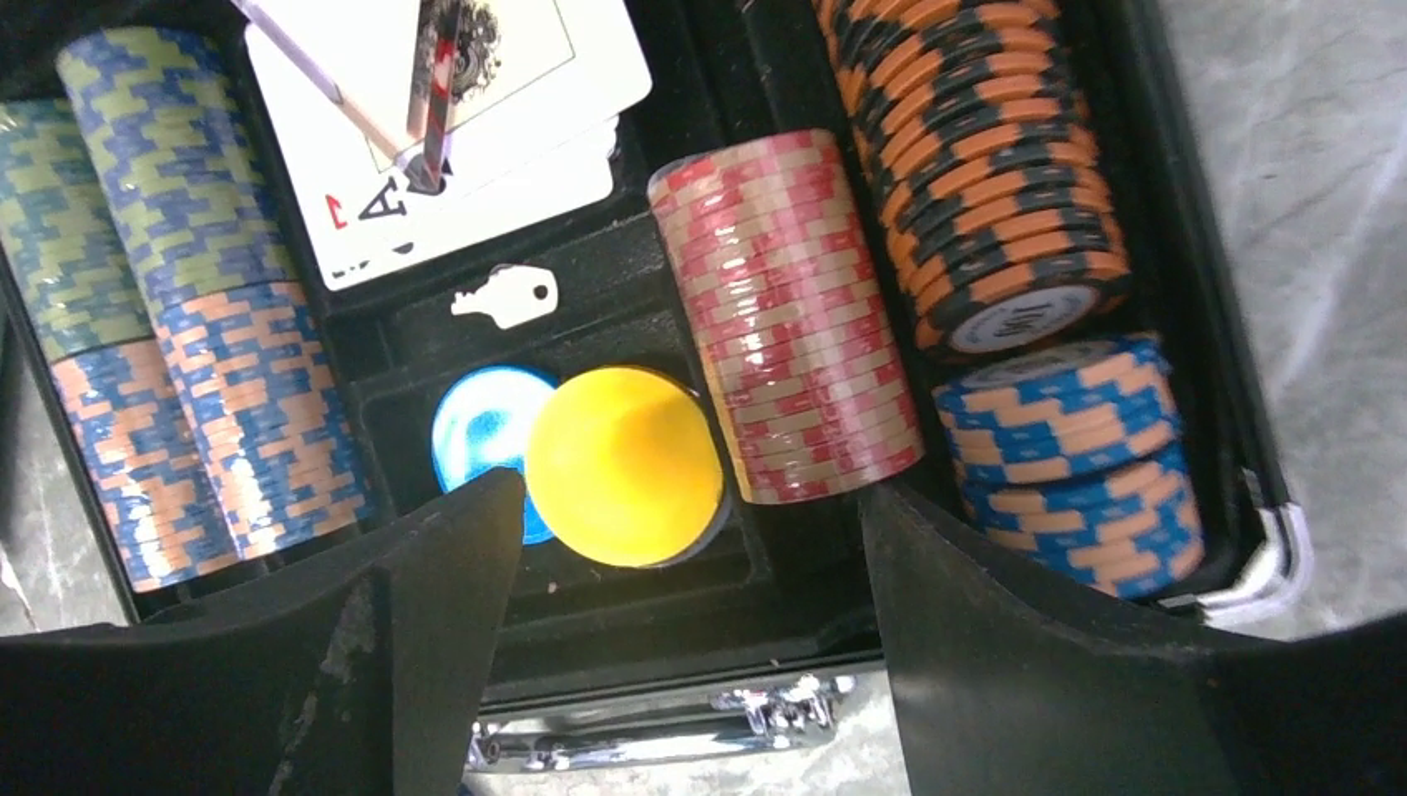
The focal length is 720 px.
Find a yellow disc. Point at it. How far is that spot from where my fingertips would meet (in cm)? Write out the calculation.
Where the fingertips would meet: at (688, 485), depth ~ 14.9 cm
Yellow disc: at (623, 471), depth ~ 17.5 cm
Ahead = object depth - fingertip depth = 17.5 - 14.9 = 2.6 cm
Right of the fingertips ~ -1.7 cm
Down from the fingertips ~ 0.0 cm
Straight-line distance = sqrt(ahead**2 + right**2 + down**2) = sqrt(2.6**2 + (-1.7)**2 + 0.0**2) = 3.1 cm
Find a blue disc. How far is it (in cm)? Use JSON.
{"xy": [495, 398], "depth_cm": 19.1}
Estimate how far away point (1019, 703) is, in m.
0.070
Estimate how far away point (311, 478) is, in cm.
18.4
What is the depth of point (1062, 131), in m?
0.119
